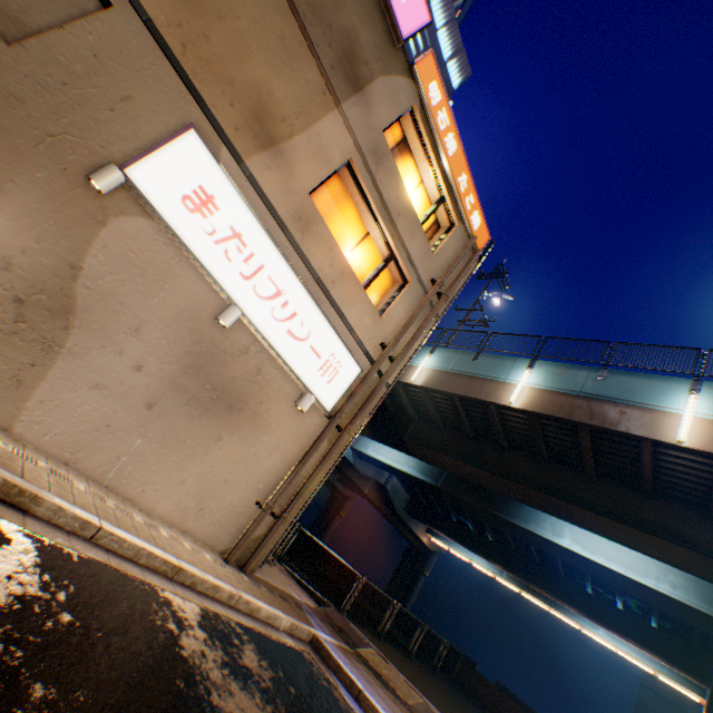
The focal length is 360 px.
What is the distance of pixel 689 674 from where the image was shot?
20.6m

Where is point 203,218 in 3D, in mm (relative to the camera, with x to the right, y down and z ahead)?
(-2711, -2435, 6309)

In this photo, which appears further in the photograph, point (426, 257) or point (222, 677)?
point (426, 257)

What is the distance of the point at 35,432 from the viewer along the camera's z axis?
17.5 feet

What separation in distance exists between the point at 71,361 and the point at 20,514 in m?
2.39

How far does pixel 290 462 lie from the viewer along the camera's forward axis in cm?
849

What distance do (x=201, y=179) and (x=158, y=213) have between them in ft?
3.20

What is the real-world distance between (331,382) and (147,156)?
559 centimetres

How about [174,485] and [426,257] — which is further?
[426,257]

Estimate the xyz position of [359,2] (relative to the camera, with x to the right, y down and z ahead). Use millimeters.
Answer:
(64, -8124, 8188)

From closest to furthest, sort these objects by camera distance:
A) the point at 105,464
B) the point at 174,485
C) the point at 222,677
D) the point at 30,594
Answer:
the point at 30,594 → the point at 222,677 → the point at 105,464 → the point at 174,485

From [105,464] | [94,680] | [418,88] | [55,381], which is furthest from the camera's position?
[418,88]

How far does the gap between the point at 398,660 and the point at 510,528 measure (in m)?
12.6

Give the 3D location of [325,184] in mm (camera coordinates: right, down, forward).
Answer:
(-763, -4285, 8875)

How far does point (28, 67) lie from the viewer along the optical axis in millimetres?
4816

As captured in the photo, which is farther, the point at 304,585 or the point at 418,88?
the point at 304,585

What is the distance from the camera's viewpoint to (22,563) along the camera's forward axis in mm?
3297

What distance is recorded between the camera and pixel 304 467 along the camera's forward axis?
8797 mm

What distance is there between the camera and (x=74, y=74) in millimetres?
5129

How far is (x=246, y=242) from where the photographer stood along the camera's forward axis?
271 inches

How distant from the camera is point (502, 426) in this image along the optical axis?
1580 cm

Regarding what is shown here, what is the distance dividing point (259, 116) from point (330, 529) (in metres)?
52.5

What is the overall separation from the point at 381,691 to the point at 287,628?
2273mm
